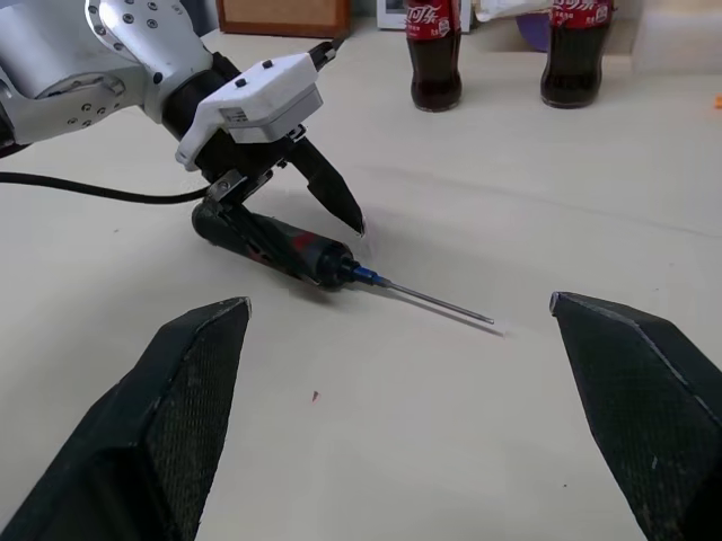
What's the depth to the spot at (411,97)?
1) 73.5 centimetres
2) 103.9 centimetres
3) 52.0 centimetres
3
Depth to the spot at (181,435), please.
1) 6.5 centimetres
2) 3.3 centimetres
1
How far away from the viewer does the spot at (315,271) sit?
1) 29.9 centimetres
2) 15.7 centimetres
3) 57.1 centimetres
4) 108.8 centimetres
1
